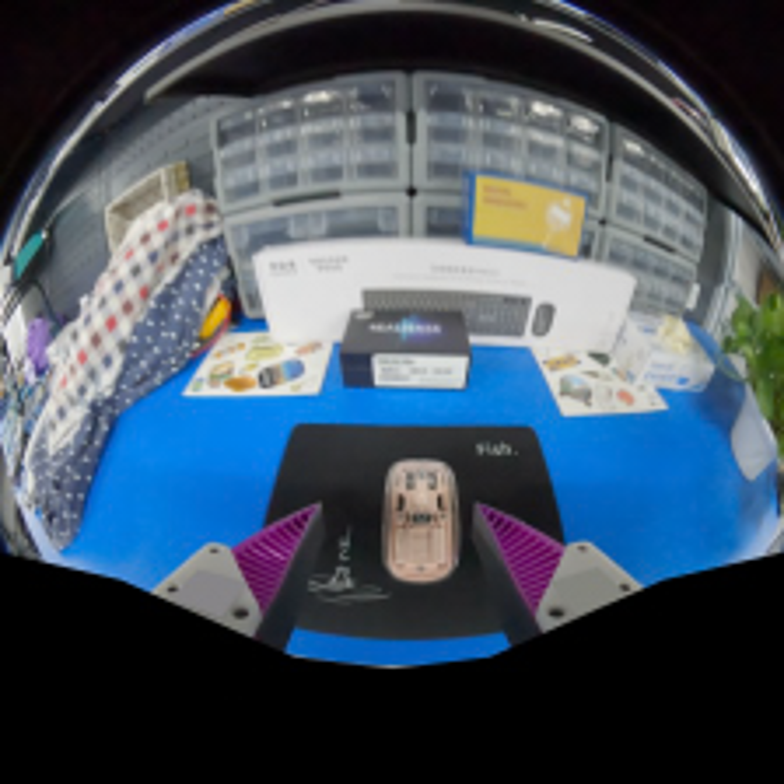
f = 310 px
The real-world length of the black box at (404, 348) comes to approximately 5.5 inches.
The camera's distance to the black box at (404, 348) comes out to 13.2 inches.
